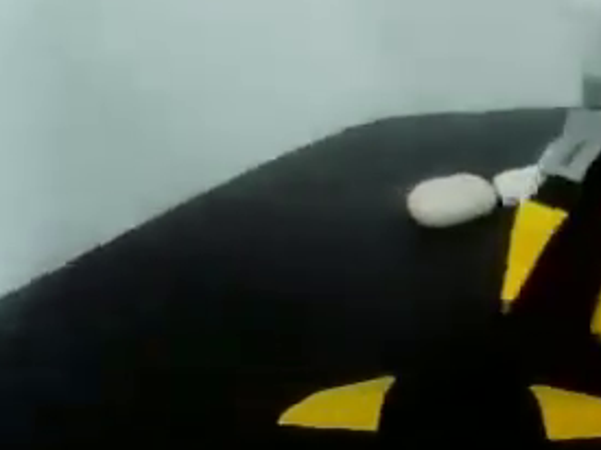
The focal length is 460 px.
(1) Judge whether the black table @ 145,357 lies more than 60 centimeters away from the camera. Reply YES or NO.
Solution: NO
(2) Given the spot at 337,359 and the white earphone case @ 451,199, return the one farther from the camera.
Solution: The white earphone case @ 451,199 is more distant.
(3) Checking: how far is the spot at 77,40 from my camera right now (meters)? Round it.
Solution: 0.45 meters.
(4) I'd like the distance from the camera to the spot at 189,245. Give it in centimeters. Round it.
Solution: 42 centimeters from the camera.
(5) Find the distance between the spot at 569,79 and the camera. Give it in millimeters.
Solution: 578 millimeters or so.
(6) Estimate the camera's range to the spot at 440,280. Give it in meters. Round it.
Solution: Looks like 0.25 meters.
